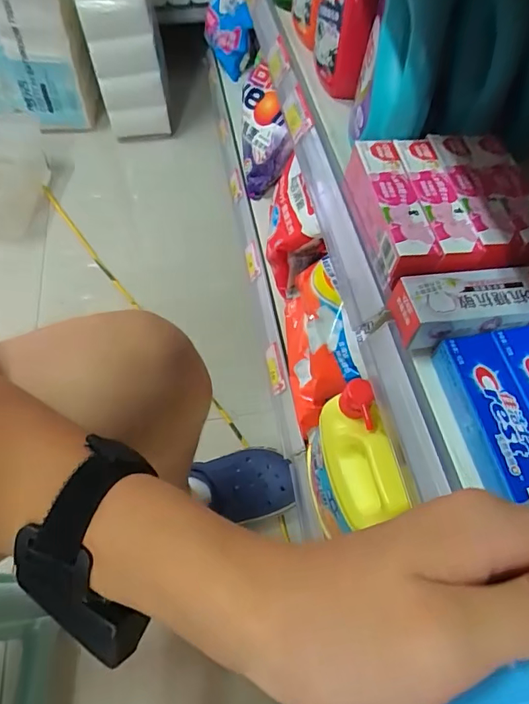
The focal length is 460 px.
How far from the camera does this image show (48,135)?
4.398 ft

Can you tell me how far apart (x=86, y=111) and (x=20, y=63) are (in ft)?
0.596

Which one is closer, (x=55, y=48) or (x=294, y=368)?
(x=294, y=368)

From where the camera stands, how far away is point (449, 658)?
5.01 inches

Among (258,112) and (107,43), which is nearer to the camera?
(258,112)

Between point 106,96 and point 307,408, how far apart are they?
1.072m

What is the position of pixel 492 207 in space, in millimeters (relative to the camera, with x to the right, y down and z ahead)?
(203, -128, 403)

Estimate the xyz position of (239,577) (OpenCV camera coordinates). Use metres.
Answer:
(-0.009, 0.080, 0.165)

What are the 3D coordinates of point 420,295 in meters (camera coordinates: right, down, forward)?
(0.122, -0.044, 0.356)

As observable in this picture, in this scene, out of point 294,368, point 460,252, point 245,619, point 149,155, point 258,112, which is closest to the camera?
point 245,619

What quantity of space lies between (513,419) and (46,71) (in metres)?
1.343

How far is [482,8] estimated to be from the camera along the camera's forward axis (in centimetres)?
39.1

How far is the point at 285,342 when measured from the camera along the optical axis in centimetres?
74.4

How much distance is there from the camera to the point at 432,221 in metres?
0.381

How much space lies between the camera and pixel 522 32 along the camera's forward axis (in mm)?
409

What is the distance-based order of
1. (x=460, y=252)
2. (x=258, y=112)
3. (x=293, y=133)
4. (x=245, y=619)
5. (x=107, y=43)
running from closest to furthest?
1. (x=245, y=619)
2. (x=460, y=252)
3. (x=293, y=133)
4. (x=258, y=112)
5. (x=107, y=43)

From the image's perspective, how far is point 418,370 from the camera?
0.378m

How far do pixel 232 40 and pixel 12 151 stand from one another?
25.41 inches

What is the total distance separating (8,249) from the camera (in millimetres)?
1109

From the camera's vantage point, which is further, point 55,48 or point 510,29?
point 55,48

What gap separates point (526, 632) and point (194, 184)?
145.7cm

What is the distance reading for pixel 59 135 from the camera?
4.370ft

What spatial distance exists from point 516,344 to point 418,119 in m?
0.244
